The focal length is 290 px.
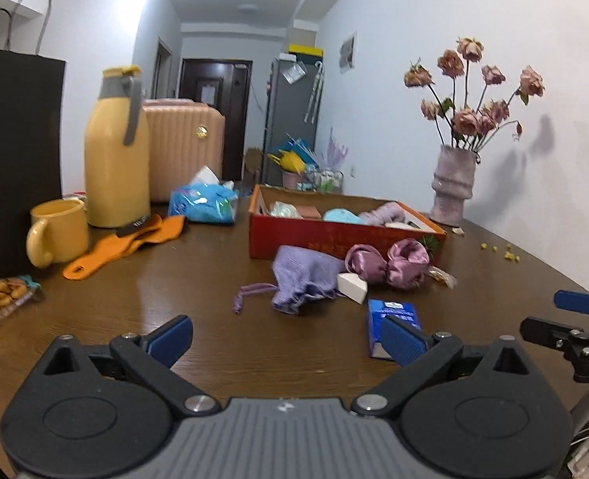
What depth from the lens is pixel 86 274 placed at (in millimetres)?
323

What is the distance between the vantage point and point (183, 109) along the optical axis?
1.940 ft

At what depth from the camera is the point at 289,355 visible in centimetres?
26.0

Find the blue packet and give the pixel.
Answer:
(376, 323)

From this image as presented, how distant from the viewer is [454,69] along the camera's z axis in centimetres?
57.7

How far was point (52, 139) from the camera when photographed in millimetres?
361

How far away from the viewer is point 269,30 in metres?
3.88

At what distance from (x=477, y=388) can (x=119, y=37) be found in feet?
10.79

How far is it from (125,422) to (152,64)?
12.648 feet

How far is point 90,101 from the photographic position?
2146mm

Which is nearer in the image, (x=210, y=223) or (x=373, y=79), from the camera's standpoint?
(x=210, y=223)

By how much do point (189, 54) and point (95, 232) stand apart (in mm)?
4874

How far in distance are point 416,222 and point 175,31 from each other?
181.89 inches

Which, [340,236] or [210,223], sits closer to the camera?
[340,236]

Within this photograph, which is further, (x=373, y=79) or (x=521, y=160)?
(x=373, y=79)

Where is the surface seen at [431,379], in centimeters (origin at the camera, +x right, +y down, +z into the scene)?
(3.9, 3.9, 6.9)

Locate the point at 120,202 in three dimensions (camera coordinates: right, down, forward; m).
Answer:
(-0.329, -0.072, 0.485)

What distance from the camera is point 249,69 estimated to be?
4301 millimetres
